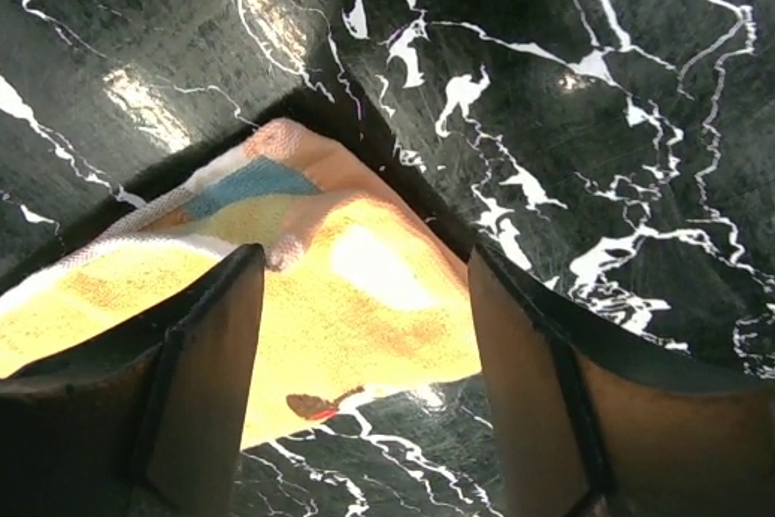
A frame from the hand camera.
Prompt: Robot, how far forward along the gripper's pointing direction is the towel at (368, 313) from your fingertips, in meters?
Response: 0.013 m.

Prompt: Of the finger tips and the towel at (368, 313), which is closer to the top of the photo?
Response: The finger tips.

